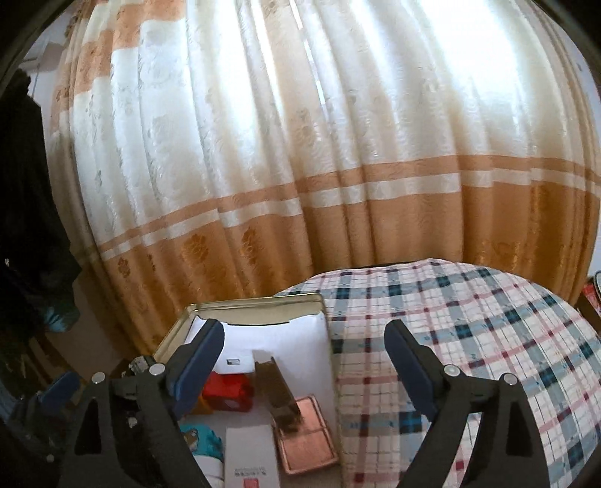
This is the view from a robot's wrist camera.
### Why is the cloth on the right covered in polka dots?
It has no polka dots; the cloth has a plaid pattern.

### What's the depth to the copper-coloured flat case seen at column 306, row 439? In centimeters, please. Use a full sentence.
From where the picture was taken, the copper-coloured flat case seen at column 306, row 439 is about 14.0cm away.

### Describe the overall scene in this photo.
A room is seen past dark gripper fingers, with a container of small items next to a surface covered in patterned cloth. Long curtains hang across the background with light coming through them. Dark clothing or fabric is visible along the left side.

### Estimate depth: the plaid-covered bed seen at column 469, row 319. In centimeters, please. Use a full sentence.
The camera is separated from the plaid-covered bed seen at column 469, row 319 by 23.3cm.

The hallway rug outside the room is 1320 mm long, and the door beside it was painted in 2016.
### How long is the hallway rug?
The hallway rug is 1320 mm long.

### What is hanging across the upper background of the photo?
Long curtains are hanging there.

